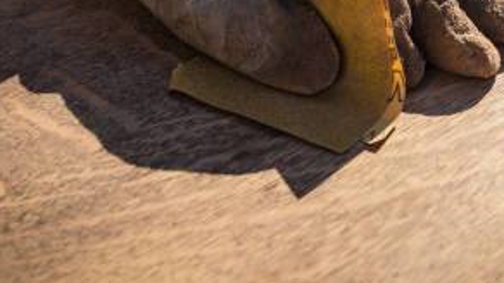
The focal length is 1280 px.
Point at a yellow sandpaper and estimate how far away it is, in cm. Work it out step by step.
Pixel: (349, 90)
Endpoints: (171, 88), (392, 40)
Size in pixels = √((392 − 171)² + (88 − 40)²) = 226 px
True size ≈ 8.8 cm
Distance from the camera = focal length × true size / size in pixels = 1280 × 8.8 / 226 = 49.8 cm
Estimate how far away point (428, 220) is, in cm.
45.2
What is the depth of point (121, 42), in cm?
54.4
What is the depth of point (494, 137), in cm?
48.8
